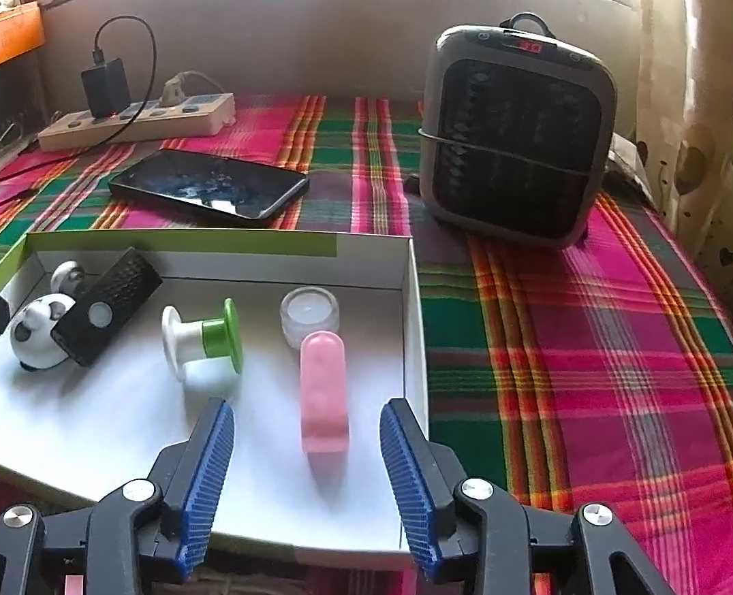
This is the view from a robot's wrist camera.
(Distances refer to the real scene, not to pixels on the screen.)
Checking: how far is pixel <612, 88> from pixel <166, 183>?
31.5 cm
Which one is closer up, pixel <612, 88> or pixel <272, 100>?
Pixel <612, 88>
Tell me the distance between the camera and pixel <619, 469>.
15.6 cm
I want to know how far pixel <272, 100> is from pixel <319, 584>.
50.7 cm
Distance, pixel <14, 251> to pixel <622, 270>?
40.8 cm
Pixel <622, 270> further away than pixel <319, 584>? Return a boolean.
True
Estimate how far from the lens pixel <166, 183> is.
29.0 cm
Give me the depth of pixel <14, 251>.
19.0 cm
